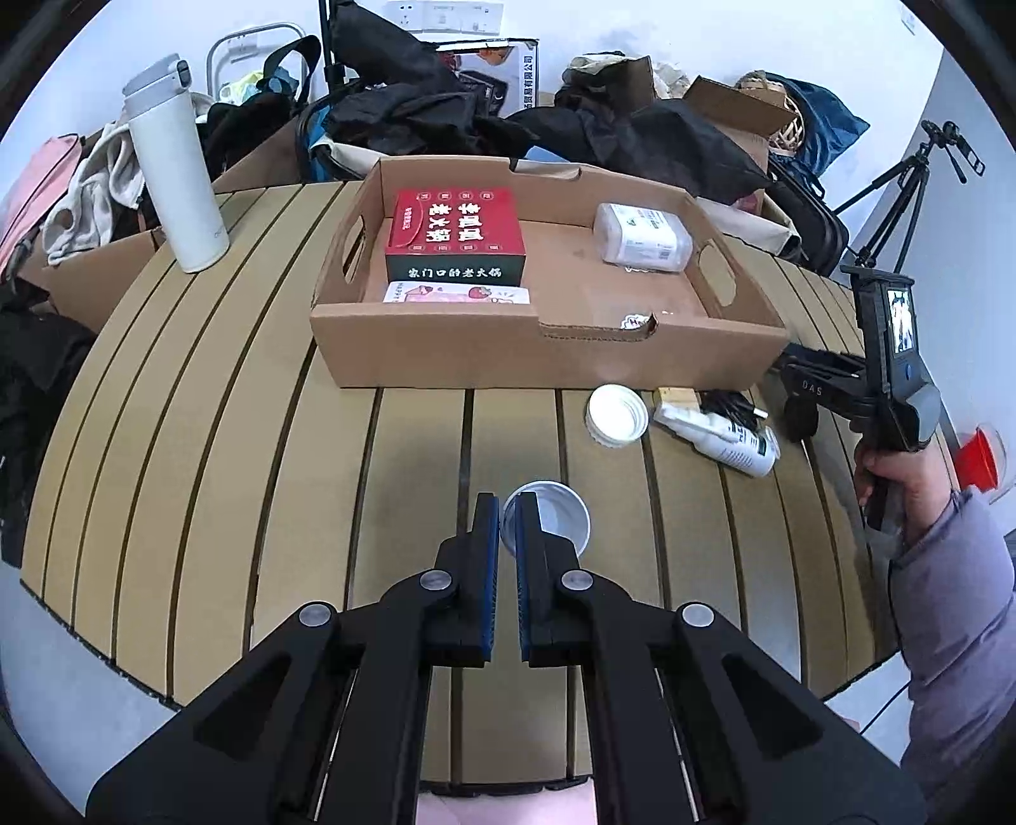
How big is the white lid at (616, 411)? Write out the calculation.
Physical size: about 4.1 cm
Edge pixels: (616, 384), (616, 448)
Size in the image = 448 - 384 = 64 px
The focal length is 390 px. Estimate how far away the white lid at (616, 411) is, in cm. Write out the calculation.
Distance from the camera = focal length * physical size / size in the image = 390 * 4.1 / 64 = 25.0 cm
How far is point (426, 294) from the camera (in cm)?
26.4
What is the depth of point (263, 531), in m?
0.184
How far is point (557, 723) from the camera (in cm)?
14.8
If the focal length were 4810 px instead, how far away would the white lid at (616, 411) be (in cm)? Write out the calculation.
Distance from the camera = focal length * physical size / size in the image = 4810 * 4.1 / 64 = 308.1 cm
